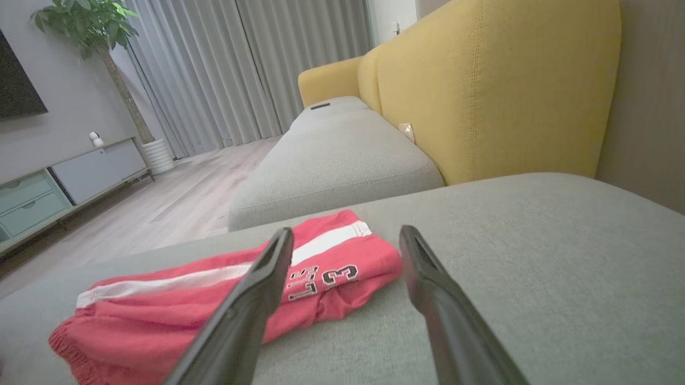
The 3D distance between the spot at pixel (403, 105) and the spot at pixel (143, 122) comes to 320.8cm.
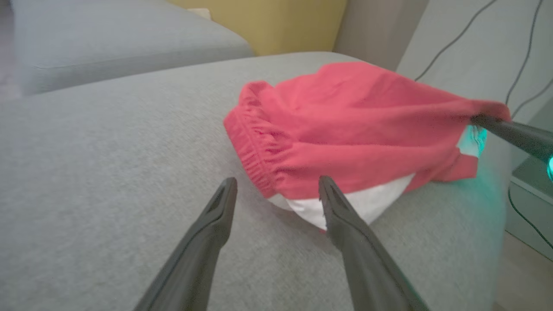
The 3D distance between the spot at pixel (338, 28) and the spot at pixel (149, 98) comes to 77.6cm.
